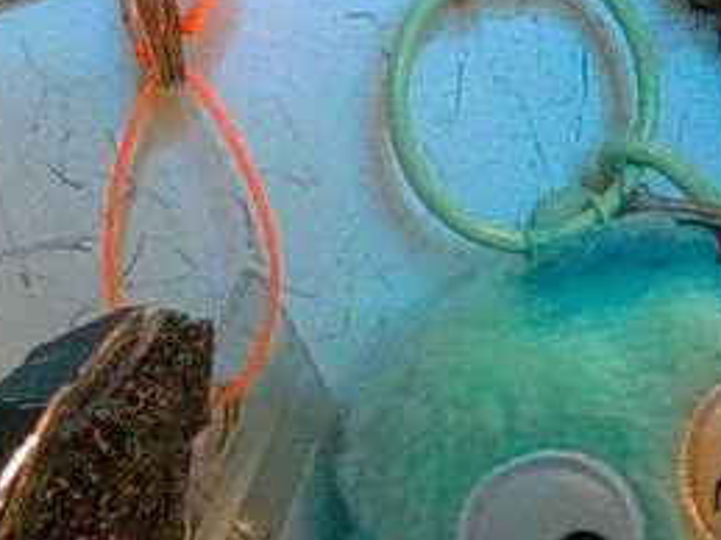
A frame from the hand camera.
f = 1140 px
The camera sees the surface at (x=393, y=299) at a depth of 160 millimeters.
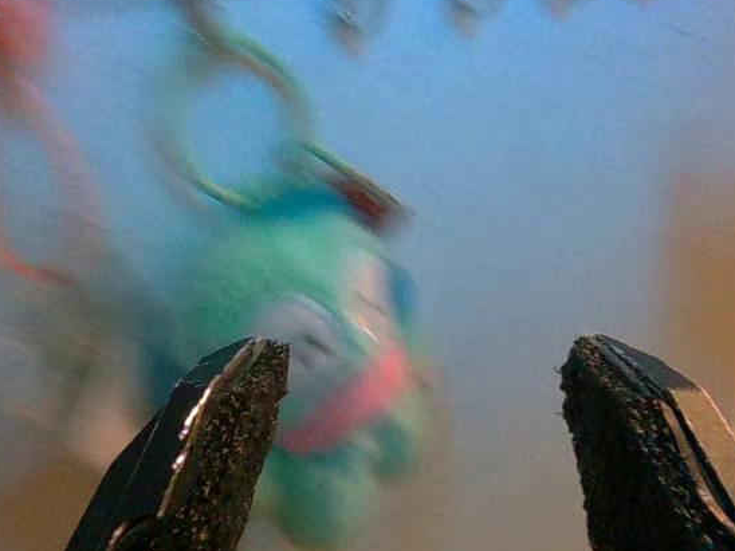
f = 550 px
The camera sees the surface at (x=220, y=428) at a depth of 83 millimeters.
